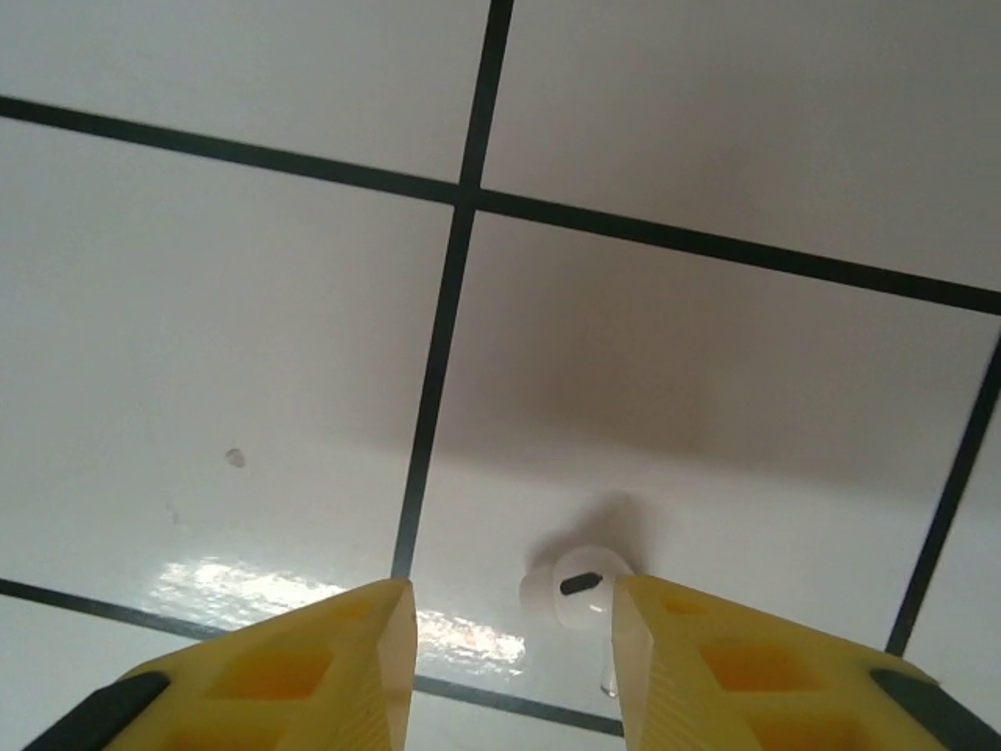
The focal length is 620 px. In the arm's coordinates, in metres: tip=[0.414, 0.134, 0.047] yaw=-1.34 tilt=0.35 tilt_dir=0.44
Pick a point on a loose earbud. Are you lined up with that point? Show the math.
Loose earbud: at (577, 584)
Going straight down, the gripper lands at: (523, 536)
Offset right in the picture ≈ 0.010 m
Offset up in the picture ≈ -0.004 m
Picture right, in the arm's axes = (cos(yaw), sin(yaw)) = (cos(-1.34), sin(-1.34)) = (0.229, -0.973)
Picture up, in the arm's axes = (-sin(yaw), cos(yaw)) = (0.973, 0.229)
Move = offset right * picture right + offset up * picture up = 0.010 * (0.229, -0.973) + (-0.004) * (0.973, 0.229) = (-0.002, -0.011) m
Goal = tip + move = (0.414, 0.134) + (-0.002, -0.011) = (0.412, 0.123) m
Length of the move = sqrt((-0.002)^2 + (-0.011)^2) = 0.011 m
Lined up (within 0.02 m)? 0.011 < 0.02, so yes
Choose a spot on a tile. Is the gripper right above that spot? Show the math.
Tile: at (236, 313)
Going straight down, the gripper lands at: (523, 536)
Offset right in the picture ≈ -0.055 m
Offset up in the picture ≈ 0.045 m
Picture right, in the arm's axes = (cos(yaw), sin(yaw)) = (cos(-1.34), sin(-1.34)) = (0.229, -0.973)
Picture up, in the arm's axes = (-sin(yaw), cos(yaw)) = (0.973, 0.229)
Move = offset right * picture right + offset up * picture up = -0.055 * (0.229, -0.973) + 0.045 * (0.973, 0.229) = (0.031, 0.064) m
Goal = tip + move = (0.414, 0.134) + (0.031, 0.064) = (0.445, 0.198) m
Length of the move = sqrt(0.031^2 + 0.064^2) = 0.071 m
Lined up (within 0.02 m)? 0.071 >= 0.02, so no
